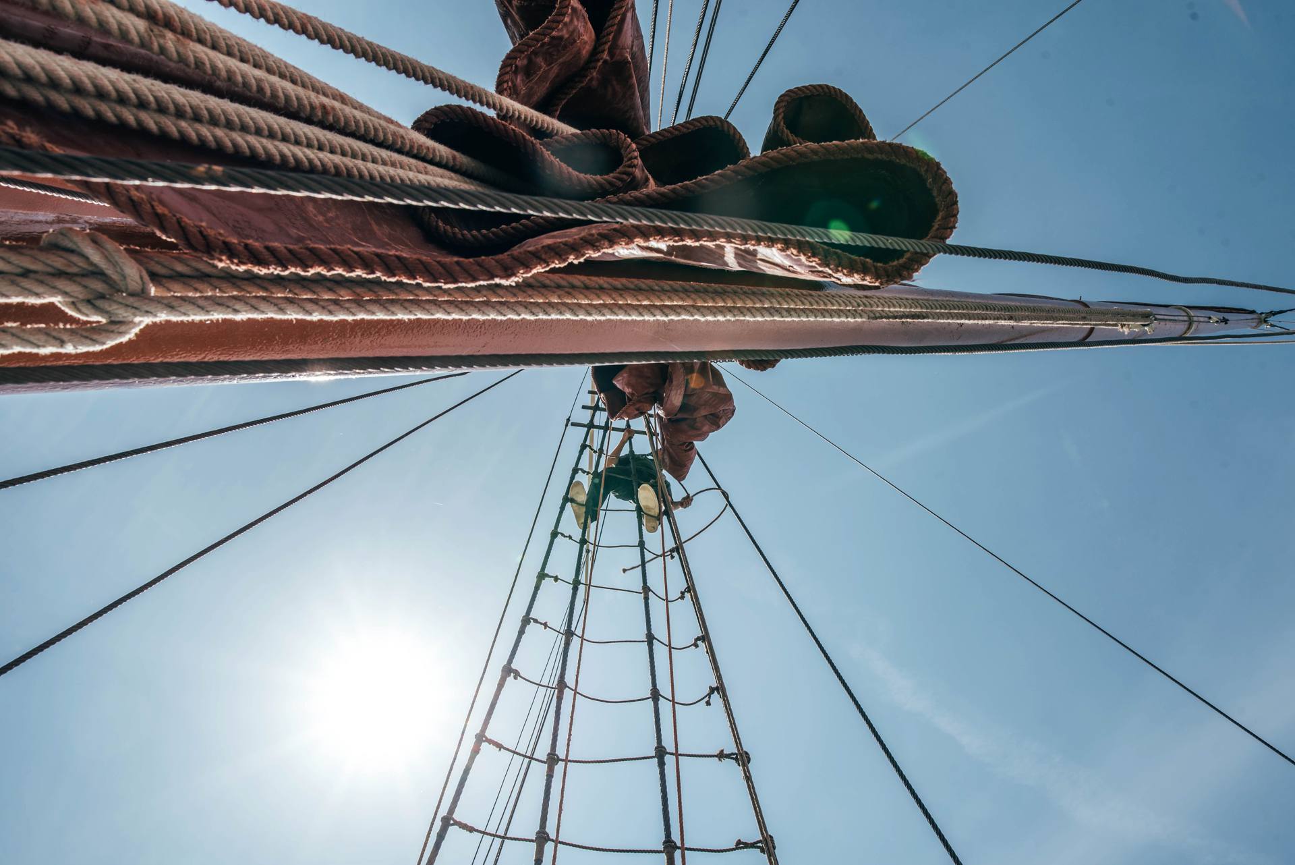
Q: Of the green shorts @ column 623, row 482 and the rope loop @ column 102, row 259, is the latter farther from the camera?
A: No
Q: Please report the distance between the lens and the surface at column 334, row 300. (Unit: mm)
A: About 1039 millimetres
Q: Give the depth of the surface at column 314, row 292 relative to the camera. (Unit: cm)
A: About 102.7 centimetres
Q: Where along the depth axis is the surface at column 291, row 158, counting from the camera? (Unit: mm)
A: About 961 millimetres
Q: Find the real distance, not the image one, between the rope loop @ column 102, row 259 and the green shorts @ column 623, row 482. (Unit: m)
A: About 3.830 metres
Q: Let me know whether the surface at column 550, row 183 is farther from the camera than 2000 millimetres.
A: No
